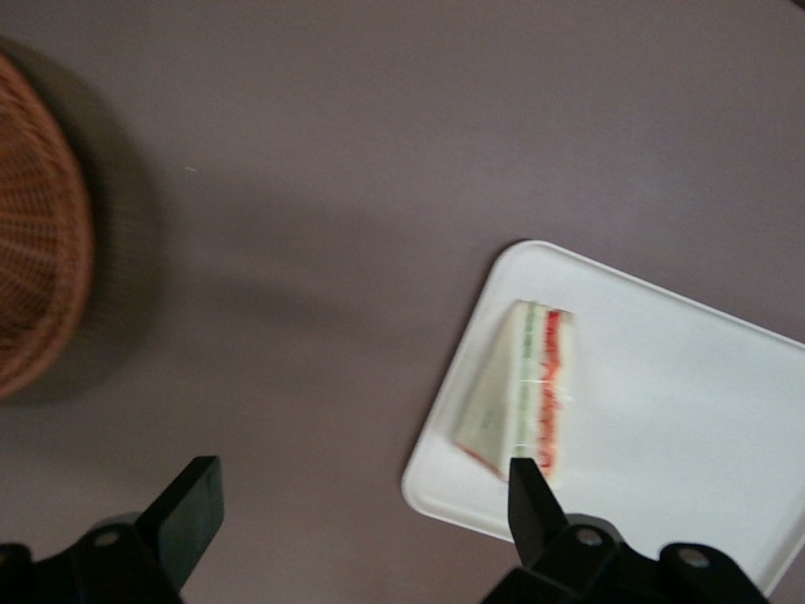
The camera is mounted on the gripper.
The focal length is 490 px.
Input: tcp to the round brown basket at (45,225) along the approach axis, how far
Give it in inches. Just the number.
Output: 9.0
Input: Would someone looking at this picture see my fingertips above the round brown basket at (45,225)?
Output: no
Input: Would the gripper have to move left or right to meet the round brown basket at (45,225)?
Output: left
